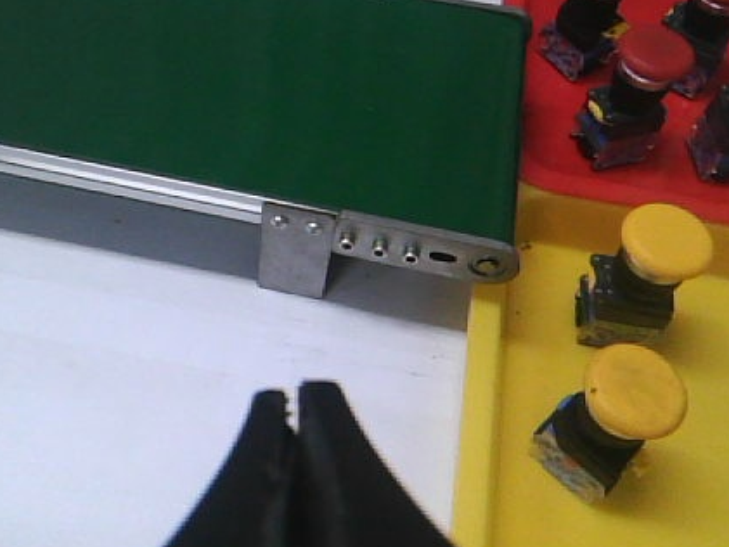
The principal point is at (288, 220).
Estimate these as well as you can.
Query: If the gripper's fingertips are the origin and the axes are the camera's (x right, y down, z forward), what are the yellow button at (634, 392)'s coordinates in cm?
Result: (12.6, 3.2, 20.4)
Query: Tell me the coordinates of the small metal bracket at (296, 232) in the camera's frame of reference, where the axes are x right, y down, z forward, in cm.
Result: (0.4, 0.6, 38.4)
